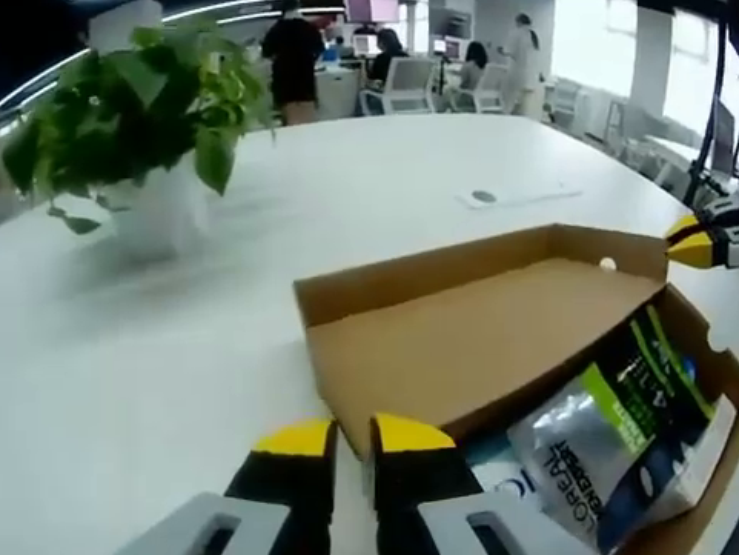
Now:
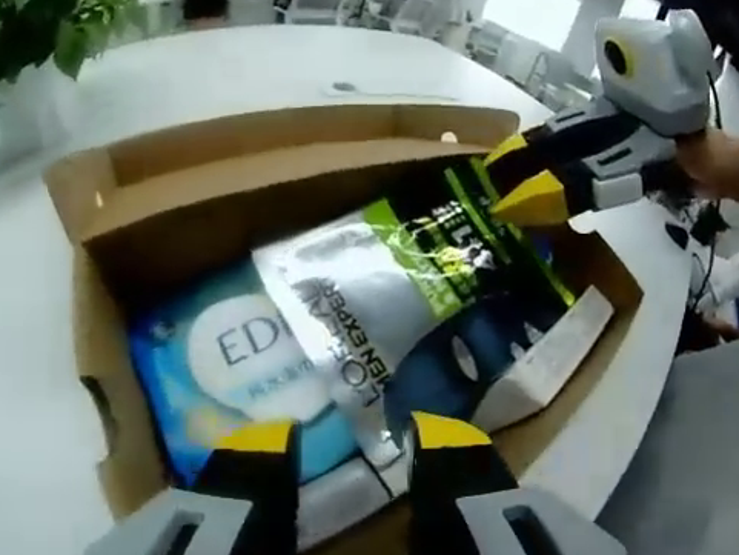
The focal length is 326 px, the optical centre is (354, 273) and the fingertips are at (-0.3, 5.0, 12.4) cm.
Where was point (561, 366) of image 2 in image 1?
[705, 471]
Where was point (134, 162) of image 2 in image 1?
[329, 299]
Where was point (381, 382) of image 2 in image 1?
[597, 513]
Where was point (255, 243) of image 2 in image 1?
[509, 423]
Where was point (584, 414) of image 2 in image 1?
[721, 507]
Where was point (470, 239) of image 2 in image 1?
[649, 382]
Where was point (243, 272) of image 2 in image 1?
[490, 441]
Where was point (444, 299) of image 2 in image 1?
[637, 441]
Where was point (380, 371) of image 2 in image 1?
[597, 505]
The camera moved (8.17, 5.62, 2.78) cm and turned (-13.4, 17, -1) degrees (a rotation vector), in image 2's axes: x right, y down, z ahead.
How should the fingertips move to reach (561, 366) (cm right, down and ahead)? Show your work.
Match in image 1: (705, 471)
Lens distortion: too large to triangulate
Depth by eye: about 13.9 cm
Right of the camera: about 10.7 cm
Down from the camera: about 4.8 cm
Offset = (right, down, depth) - fingertips = (10.7, 4.8, 13.9) - (-0.3, 5.0, 12.4) = (11.0, -0.2, 1.5) cm
Is that point where the fingertips would close? no
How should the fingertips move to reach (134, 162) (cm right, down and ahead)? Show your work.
Match in image 1: (329, 299)
Lens distortion: too large to triangulate
Depth by eye: about 21.2 cm
Right of the camera: about -18.2 cm
Down from the camera: about -9.2 cm
Offset = (right, down, depth) - fingertips = (-18.2, -9.2, 21.2) - (-0.3, 5.0, 12.4) = (-17.9, -14.2, 8.8) cm
Is that point where the fingertips would close? no
